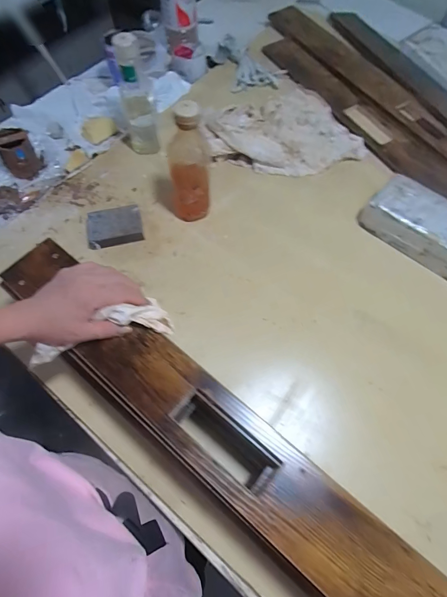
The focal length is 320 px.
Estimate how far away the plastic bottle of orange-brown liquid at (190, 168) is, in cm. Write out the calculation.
Endpoints: (183, 101), (194, 222)
Physical span ~ 20.6 cm
Span in pixels = sqrt((194 - 183)**2 + (222 - 101)**2) = 121 px
Distance = focal length * physical span / span in pixels = 320 * 20.6 / 121 = 54.5 cm
